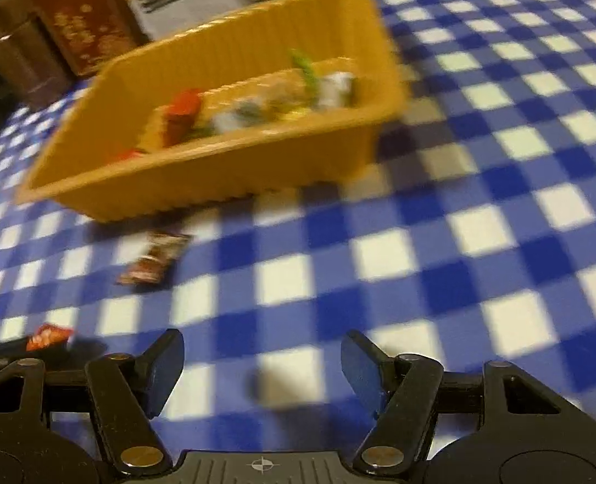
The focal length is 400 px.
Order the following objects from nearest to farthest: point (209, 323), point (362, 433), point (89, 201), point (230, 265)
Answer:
point (362, 433)
point (209, 323)
point (230, 265)
point (89, 201)

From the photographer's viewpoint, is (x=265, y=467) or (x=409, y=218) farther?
(x=409, y=218)

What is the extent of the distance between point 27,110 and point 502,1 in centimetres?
71.5

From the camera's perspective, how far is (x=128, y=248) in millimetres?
277

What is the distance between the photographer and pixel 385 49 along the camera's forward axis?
0.706 ft

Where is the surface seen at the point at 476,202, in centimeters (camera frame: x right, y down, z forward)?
(10.1, -2.2, 21.5)

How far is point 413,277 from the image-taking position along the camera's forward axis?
0.200 meters

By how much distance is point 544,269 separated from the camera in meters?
0.179

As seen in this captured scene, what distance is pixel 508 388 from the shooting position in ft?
0.257

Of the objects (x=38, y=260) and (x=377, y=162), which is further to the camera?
(x=38, y=260)

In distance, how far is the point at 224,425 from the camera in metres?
0.179

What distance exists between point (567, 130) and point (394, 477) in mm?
263

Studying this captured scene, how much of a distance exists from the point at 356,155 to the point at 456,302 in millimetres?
101

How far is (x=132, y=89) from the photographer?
1.243 ft

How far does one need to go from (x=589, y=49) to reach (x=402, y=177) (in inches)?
9.56

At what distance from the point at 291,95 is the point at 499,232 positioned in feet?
0.651

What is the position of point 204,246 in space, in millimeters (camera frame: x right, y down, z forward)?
(-58, 3, 254)

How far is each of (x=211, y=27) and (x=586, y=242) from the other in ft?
1.132

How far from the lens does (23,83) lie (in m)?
0.491

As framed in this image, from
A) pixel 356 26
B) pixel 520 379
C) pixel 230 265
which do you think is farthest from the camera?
pixel 356 26

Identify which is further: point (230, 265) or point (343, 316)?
point (230, 265)

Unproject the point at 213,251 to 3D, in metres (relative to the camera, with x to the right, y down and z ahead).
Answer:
(-0.051, 0.006, 0.249)

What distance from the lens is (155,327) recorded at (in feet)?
0.744
